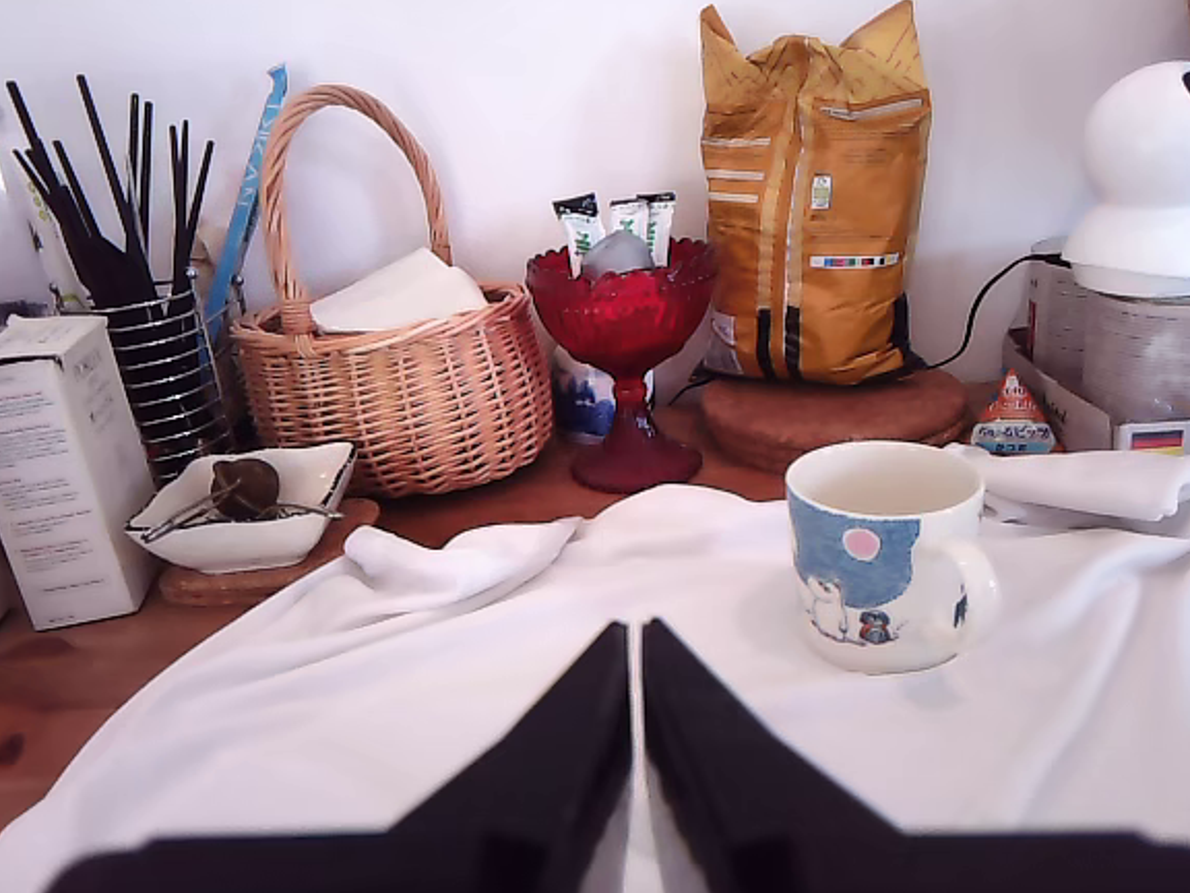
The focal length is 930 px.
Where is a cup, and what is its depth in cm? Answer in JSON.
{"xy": [893, 577], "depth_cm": 37.5}
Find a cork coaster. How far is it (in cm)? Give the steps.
Position in the image: (765, 424)
Edge pixels: (708, 427), (968, 417)
Size in the image = √((968 - 708)² + (427 - 417)²) = 260 px
True size ≈ 17.0 cm
Depth = focal length · true size / size in the image = 930 · 17.0 / 260 = 60.8 cm
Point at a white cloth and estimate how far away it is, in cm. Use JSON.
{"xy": [1095, 714], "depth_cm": 35.3}
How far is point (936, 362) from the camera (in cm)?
74.0
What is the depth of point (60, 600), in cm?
48.7
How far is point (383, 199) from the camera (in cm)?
70.9
